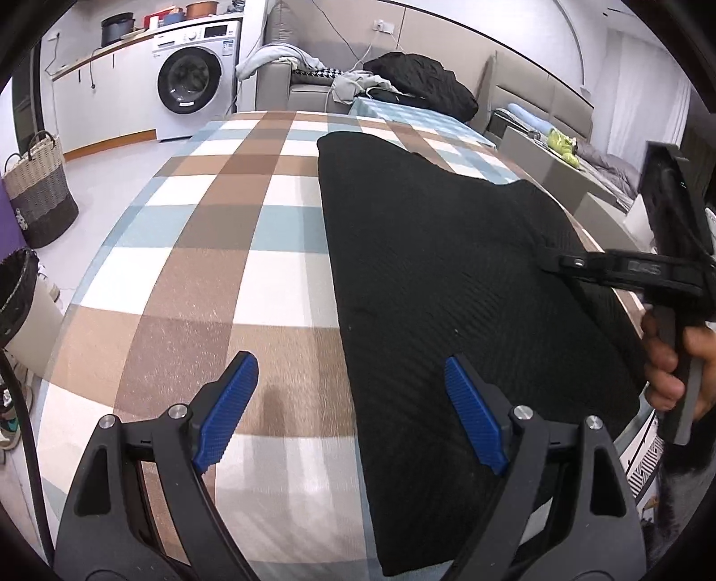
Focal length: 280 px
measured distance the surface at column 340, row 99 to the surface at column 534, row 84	2.469 m
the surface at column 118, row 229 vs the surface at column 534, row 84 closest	The surface at column 118, row 229
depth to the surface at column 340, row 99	1.467 m
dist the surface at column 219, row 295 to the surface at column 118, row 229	0.156 m
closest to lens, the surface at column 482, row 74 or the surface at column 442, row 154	The surface at column 442, row 154
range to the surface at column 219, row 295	0.174 m
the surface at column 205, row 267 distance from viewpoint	0.188 m
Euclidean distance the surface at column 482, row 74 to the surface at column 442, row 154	2.926 m
